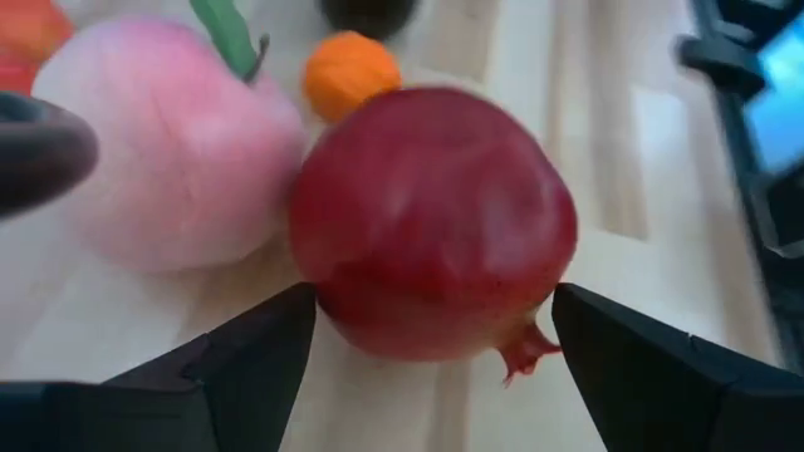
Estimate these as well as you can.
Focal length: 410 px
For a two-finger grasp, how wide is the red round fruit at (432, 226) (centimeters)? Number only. 7.1
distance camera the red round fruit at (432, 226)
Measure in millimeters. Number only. 85
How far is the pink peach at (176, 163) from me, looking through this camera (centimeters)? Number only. 9.2
